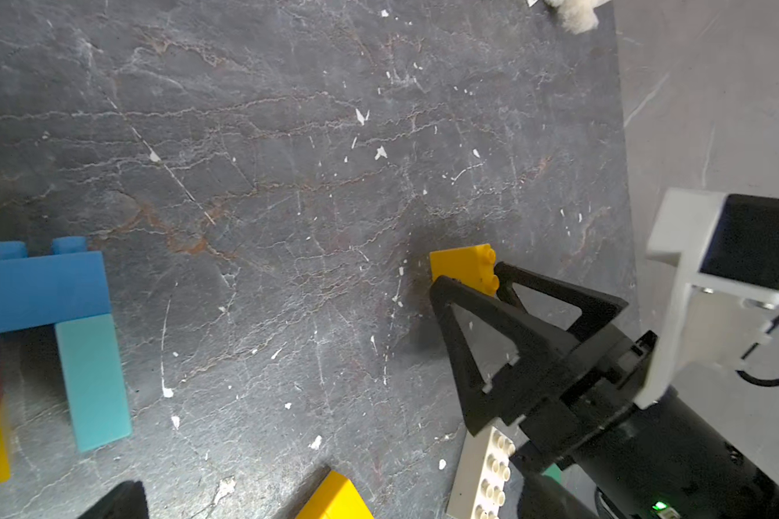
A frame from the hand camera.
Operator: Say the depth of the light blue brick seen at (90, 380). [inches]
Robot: About 4.8 inches.
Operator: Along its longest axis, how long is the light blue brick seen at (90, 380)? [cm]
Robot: About 3.8 centimetres.
